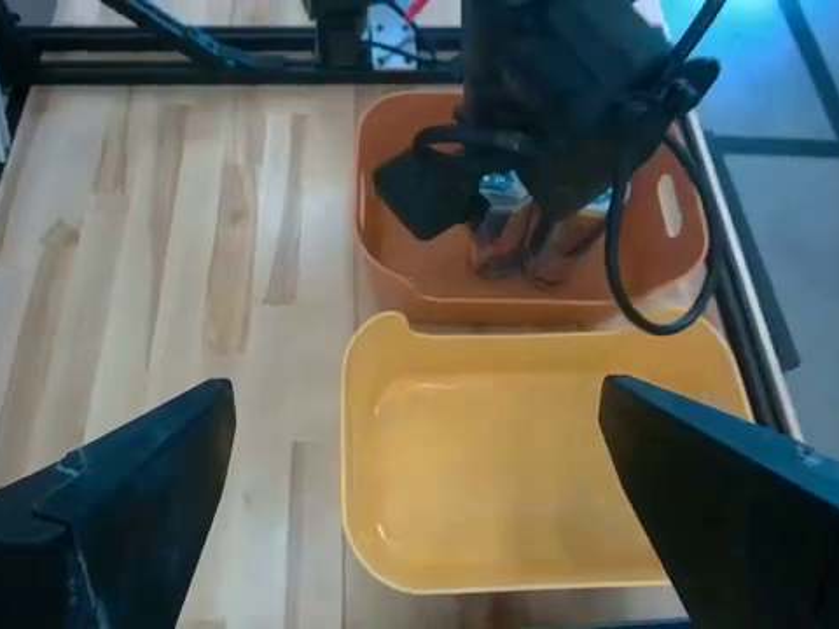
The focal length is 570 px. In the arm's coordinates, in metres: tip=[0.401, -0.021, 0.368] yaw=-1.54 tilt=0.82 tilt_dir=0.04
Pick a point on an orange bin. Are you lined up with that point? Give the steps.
Orange bin: at (479, 303)
Where the gripper would land if lowered straight down: (395, 551)
Gap right in the picture ≈ 0.065 m
Gap up in the picture ≈ 0.174 m
Picture right, in the arm's axes = (cos(yaw), sin(yaw)) = (cos(-1.54), sin(-1.54)) = (0.031, -1.000)
Picture up, in the arm's axes = (-sin(yaw), cos(yaw)) = (1.000, 0.031)
Move = gap right × picture right + gap up × picture up = 0.065 × (0.031, -1.000) + 0.174 × (1.000, 0.031) = (0.176, -0.060) m
New position = tip + move = (0.401, -0.021) + (0.176, -0.060) = (0.577, -0.081) m
Distance to move = √(0.176² + (-0.060)²) = 0.186 m
Lined up (within 0.02 m)? 0.186 ≥ 0.02, so no
